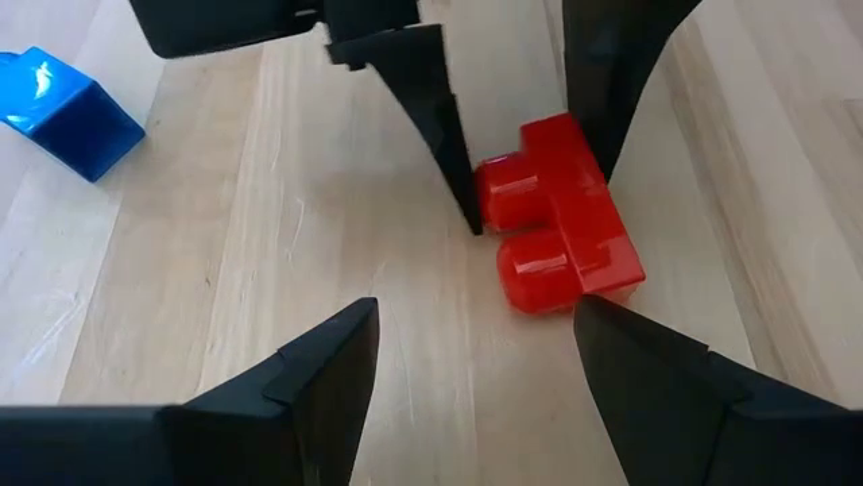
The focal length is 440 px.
The fingertips would come level with the small blue single-stud block after a forward move of 7.2 centimeters.
To line the gripper up with the small blue single-stud block in its own frame, it must move 4.9 centimeters up.
The TCP must translate sideways to align with the small blue single-stud block, by 15.1 centimeters left.
